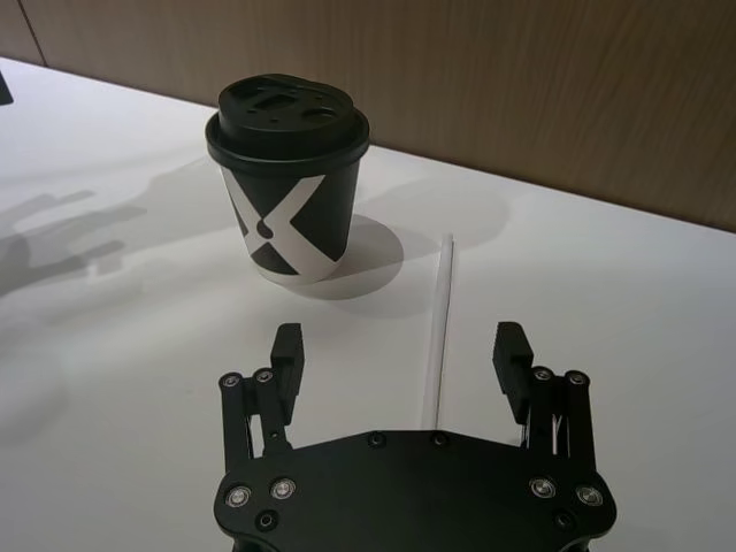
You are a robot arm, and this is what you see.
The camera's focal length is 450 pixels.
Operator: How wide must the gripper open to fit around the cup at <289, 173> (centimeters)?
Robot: Just about 8 cm.
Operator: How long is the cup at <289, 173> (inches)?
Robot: Estimated 5 in.
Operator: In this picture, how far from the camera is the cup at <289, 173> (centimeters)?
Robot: Close to 23 cm.
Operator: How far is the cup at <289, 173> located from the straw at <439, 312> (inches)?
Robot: That's roughly 5 in.
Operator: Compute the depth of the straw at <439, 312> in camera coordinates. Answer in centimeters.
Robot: Roughly 29 cm from the viewpoint.
